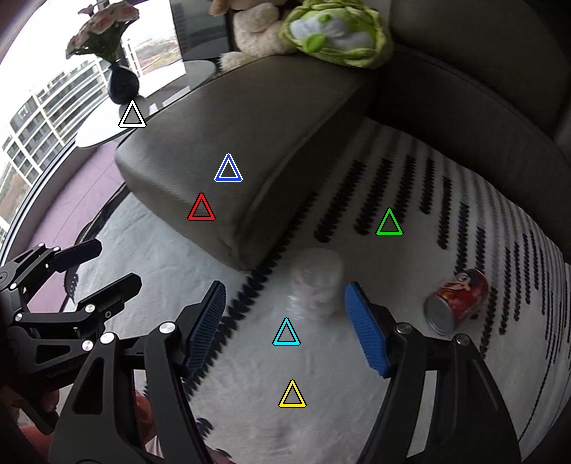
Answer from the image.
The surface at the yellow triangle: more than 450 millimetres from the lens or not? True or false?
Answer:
False
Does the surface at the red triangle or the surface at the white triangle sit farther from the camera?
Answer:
The surface at the white triangle is the more distant one.
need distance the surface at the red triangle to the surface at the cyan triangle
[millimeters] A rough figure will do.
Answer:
175 millimetres or so.
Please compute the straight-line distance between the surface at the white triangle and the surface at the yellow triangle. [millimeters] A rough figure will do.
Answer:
Roughly 640 millimetres in a straight line.
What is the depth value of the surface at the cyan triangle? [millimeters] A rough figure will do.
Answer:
That's 249 millimetres.
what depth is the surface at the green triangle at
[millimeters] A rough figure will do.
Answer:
321 millimetres or so.
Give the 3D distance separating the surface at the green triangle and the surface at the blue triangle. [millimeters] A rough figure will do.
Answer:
They're about 254 millimetres apart.
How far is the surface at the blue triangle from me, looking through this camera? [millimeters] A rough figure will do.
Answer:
203 millimetres.
